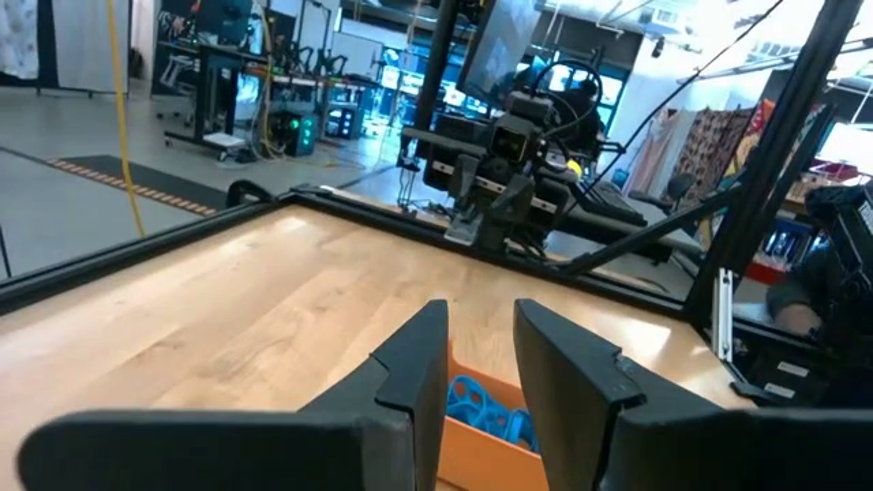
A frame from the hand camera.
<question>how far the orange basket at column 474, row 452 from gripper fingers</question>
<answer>206 millimetres.</answer>
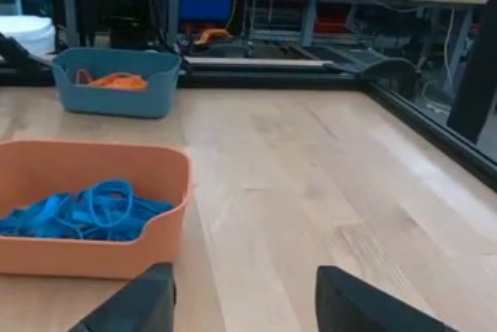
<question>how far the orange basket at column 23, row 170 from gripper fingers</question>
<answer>304 millimetres.</answer>
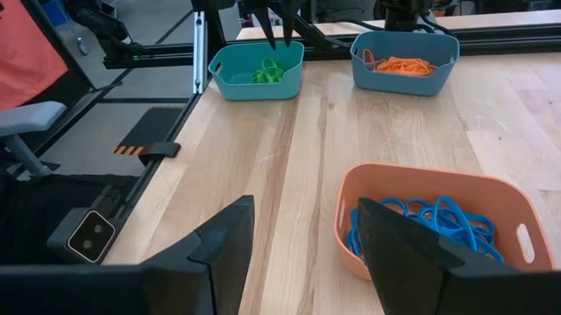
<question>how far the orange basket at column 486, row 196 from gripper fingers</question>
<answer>237 millimetres.</answer>
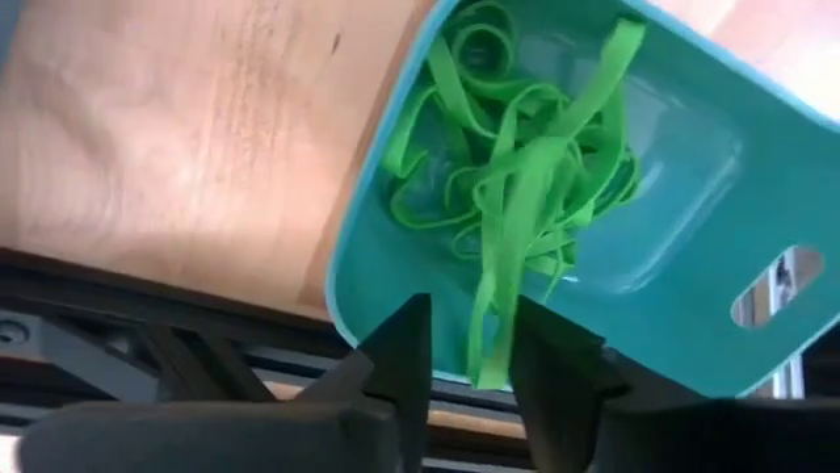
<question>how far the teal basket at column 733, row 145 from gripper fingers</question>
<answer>130 millimetres.</answer>
